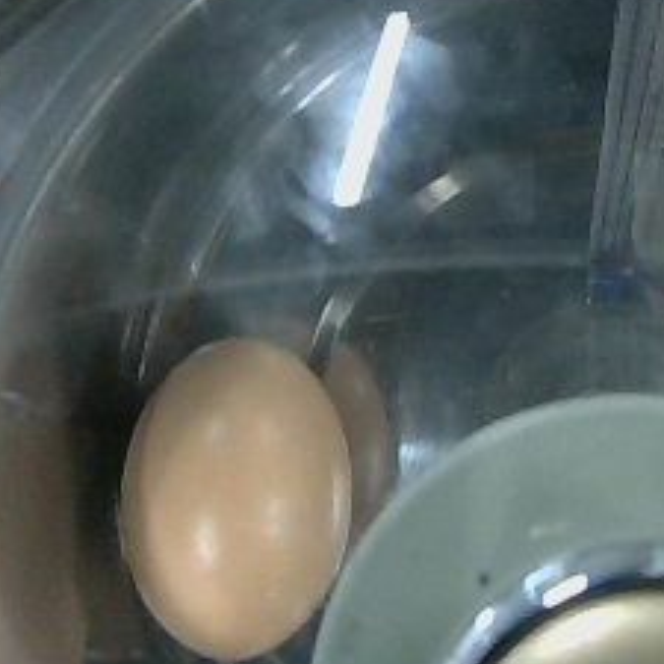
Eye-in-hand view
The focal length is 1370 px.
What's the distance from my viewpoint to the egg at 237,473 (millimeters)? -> 245 mm
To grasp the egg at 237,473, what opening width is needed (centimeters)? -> 4.0 cm
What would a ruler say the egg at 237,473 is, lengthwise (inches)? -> 2.3 in
